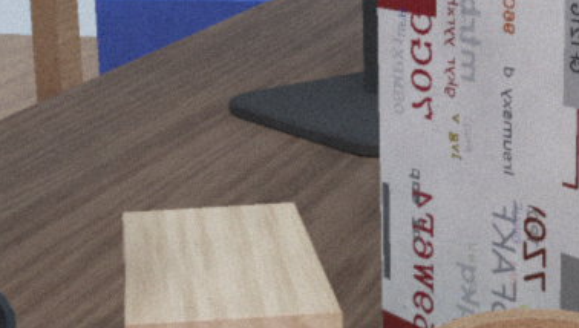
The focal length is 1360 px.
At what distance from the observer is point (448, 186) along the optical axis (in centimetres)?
46.0

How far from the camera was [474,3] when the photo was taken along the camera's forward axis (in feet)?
1.423

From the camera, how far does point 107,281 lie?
1.963ft

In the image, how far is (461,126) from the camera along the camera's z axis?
1.474 ft

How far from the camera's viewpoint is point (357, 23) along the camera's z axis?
121.6 cm

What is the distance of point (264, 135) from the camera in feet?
2.755
